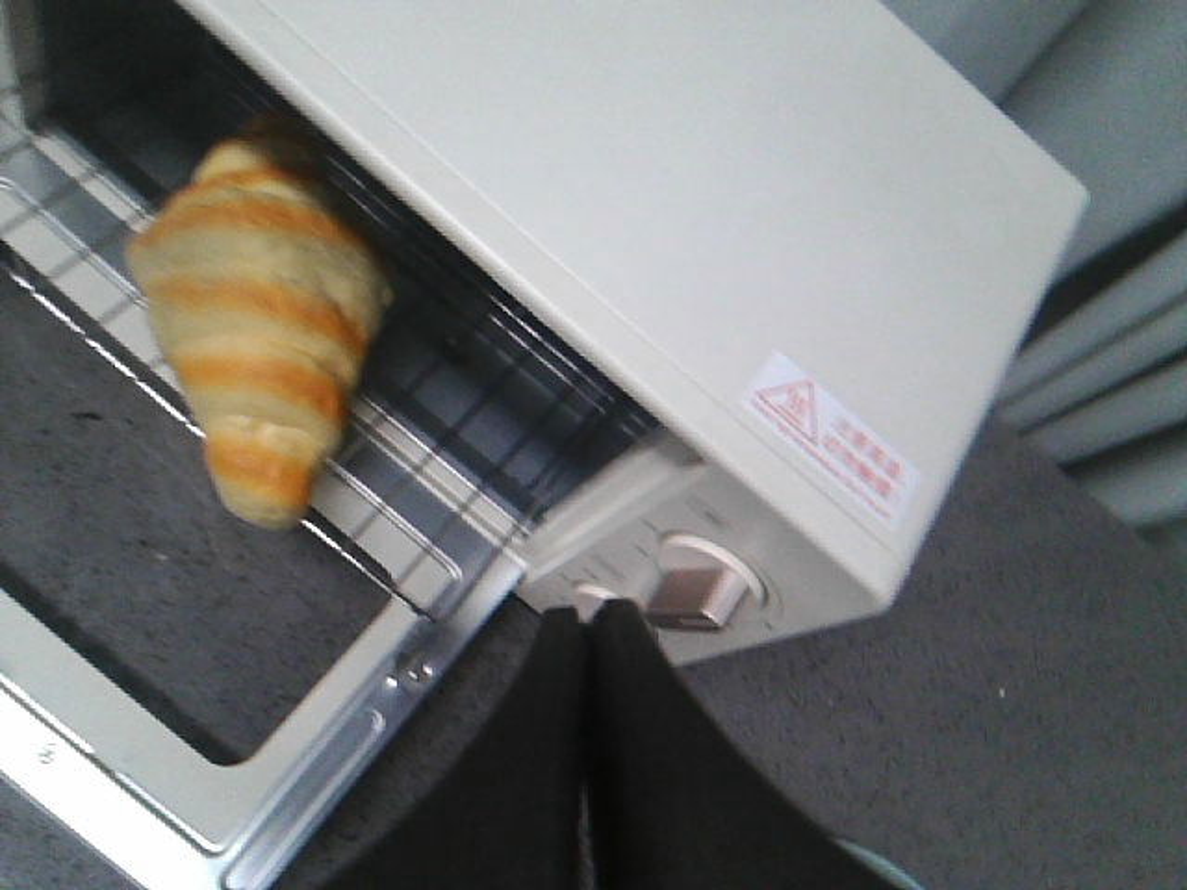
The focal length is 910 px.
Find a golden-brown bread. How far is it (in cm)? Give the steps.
Position in the image: (269, 295)
Edges: (209, 152), (329, 455)
Size in the image = sqrt((329 - 209)^2 + (455 - 152)^2) = 326 px
Physical size: about 11.1 cm
Depth = focal length * physical size / size in the image = 910 * 11.1 / 326 = 31.0 cm
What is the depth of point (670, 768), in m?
0.076
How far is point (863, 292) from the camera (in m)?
0.287
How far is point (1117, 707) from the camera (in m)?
0.534
